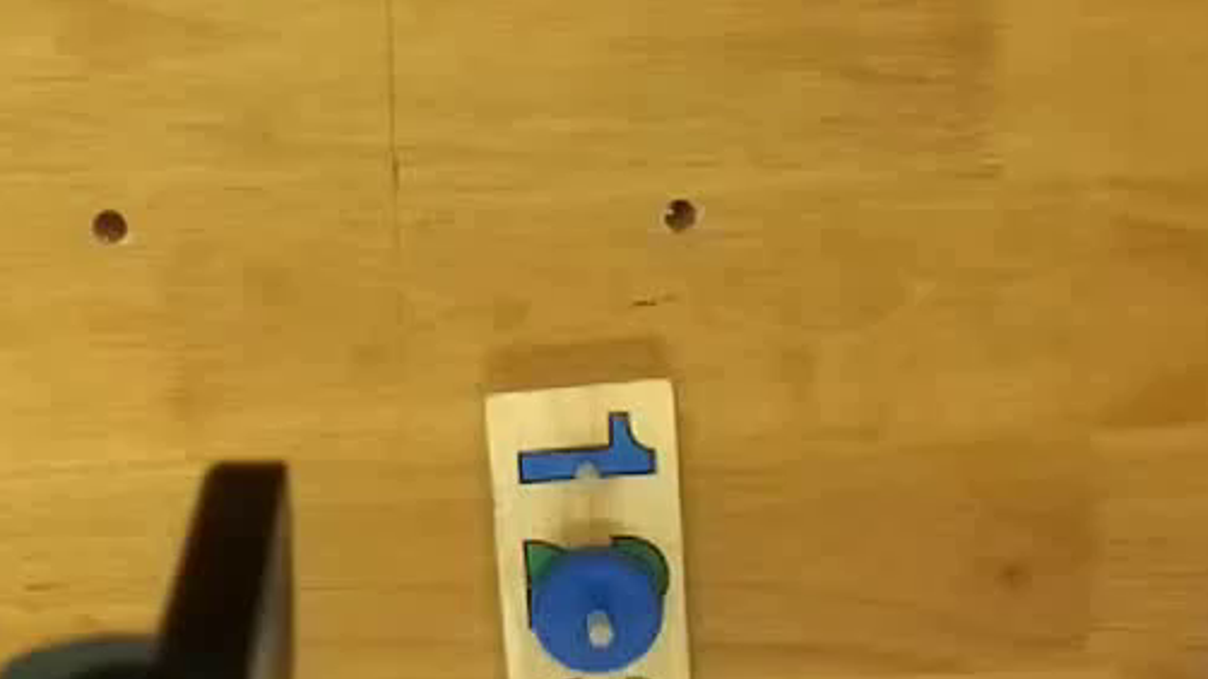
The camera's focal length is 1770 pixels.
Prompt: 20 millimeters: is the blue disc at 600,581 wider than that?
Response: Yes

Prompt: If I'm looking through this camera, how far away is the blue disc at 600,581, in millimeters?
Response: About 515 millimeters

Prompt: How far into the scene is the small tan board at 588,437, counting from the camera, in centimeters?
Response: About 50.9 centimeters

